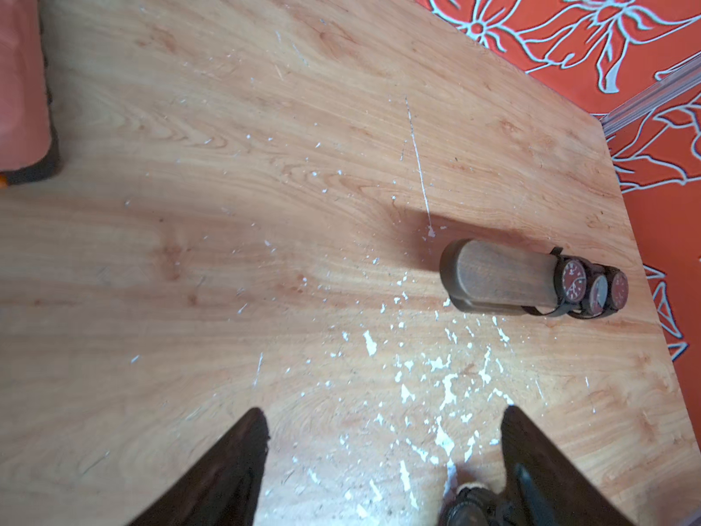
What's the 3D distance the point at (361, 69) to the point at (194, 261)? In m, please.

roughly 0.282 metres

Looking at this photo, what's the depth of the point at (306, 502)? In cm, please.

roughly 21.6 centimetres

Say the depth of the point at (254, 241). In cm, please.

roughly 24.9 centimetres

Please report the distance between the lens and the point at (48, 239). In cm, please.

roughly 20.1 centimetres

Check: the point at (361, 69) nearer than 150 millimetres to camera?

no

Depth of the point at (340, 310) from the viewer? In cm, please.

roughly 26.3 centimetres

